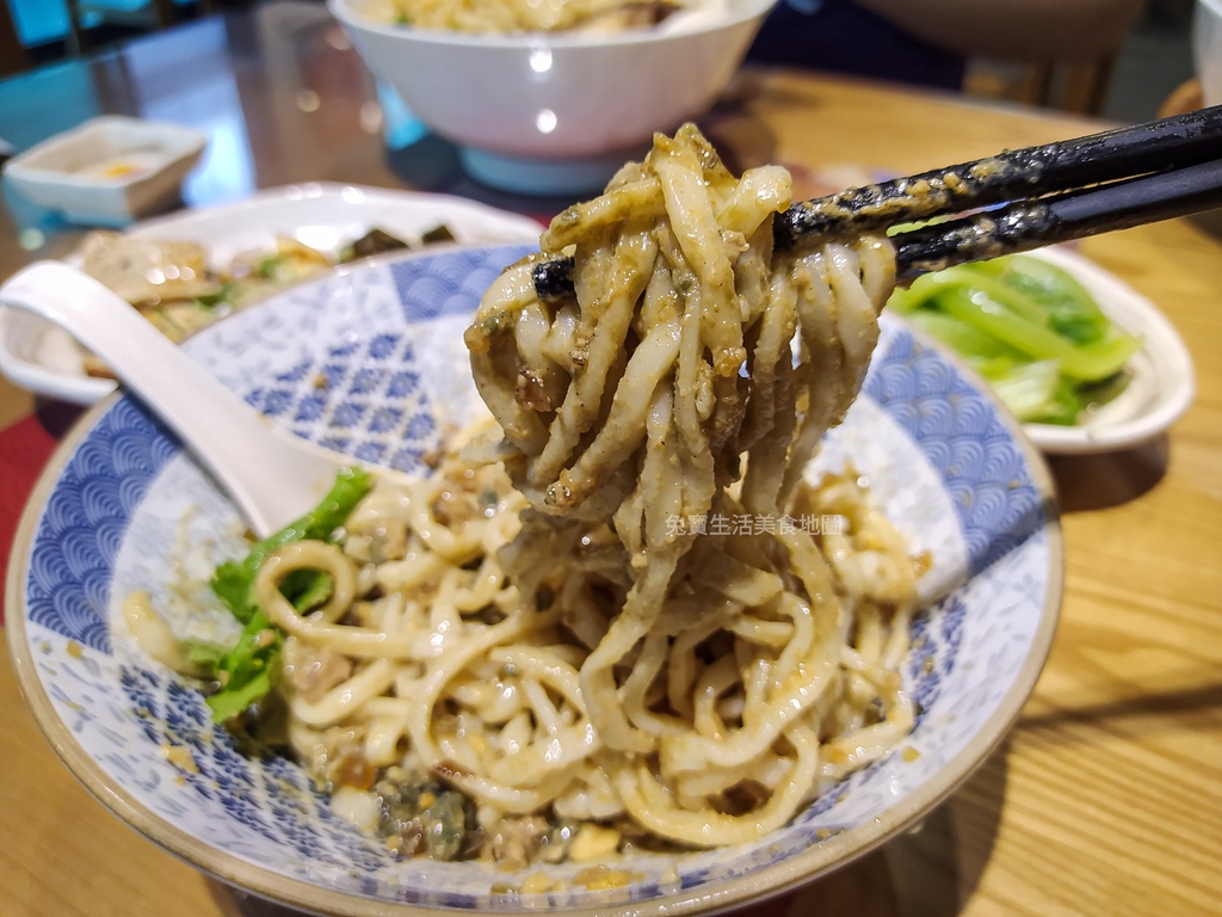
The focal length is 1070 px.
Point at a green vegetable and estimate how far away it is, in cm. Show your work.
Position in the image: (297, 589)
Edge pixels: (209, 706), (349, 468)
Span in the image = √((349 - 209)² + (706 - 468)²) = 276 px
Physical span ≈ 5.7 cm
Distance from the camera = focal length · physical span / span in the image = 1070 · 5.7 / 276 = 22.1 cm
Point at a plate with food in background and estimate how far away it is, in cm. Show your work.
Position in the image: (1061, 346)
Edge pixels: (919, 277), (1185, 410)
Span in the image = √((1185 - 919)² + (410 - 277)²) = 297 px
Physical span ≈ 8.6 cm
Distance from the camera = focal length · physical span / span in the image = 1070 · 8.6 / 297 = 31.0 cm
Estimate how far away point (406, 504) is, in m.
0.25
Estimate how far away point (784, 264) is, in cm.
17.2
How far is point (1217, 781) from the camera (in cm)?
20.8
